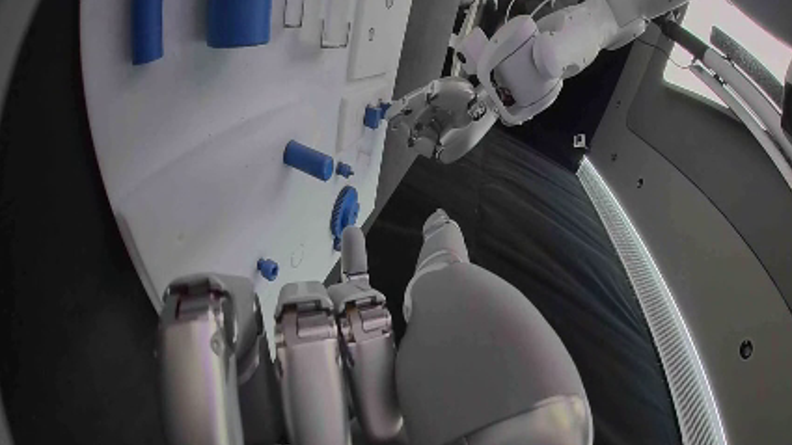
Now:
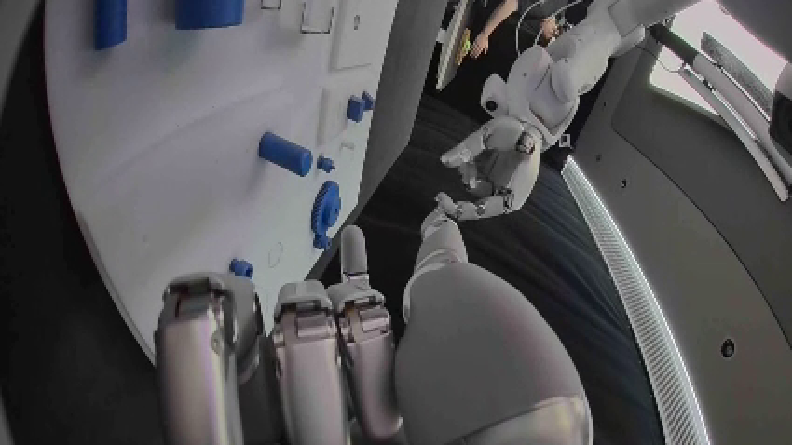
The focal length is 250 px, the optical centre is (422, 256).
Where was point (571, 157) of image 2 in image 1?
[586, 157]
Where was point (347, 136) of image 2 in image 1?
[364, 143]
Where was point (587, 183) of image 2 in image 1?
[603, 182]
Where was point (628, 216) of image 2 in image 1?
[645, 216]
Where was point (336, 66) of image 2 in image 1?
[353, 76]
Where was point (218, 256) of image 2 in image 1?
[246, 255]
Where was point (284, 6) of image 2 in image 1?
[304, 23]
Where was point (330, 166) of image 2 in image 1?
[349, 172]
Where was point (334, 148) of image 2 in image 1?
[352, 154]
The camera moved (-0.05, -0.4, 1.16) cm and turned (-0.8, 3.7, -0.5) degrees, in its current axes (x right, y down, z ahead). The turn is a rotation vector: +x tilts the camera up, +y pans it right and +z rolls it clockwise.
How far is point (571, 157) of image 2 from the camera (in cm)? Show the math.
Same point in image 1: (586, 157)
Lens distortion: too large to triangulate
Estimated depth ≈ 263.8 cm
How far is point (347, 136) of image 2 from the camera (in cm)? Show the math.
Same point in image 1: (364, 143)
Lens distortion: too large to triangulate
Estimated depth ≈ 31.6 cm
